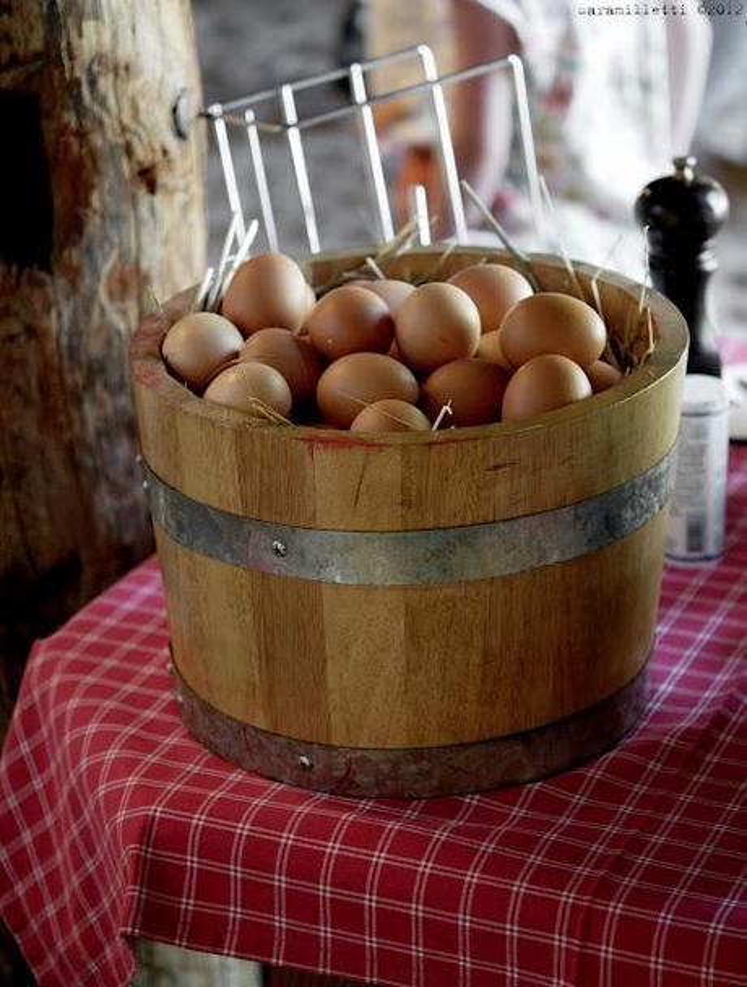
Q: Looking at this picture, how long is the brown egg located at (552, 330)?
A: It measures roughly 6 centimetres.
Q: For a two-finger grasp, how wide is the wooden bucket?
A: 28 centimetres or so.
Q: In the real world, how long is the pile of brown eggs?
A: around 25 centimetres
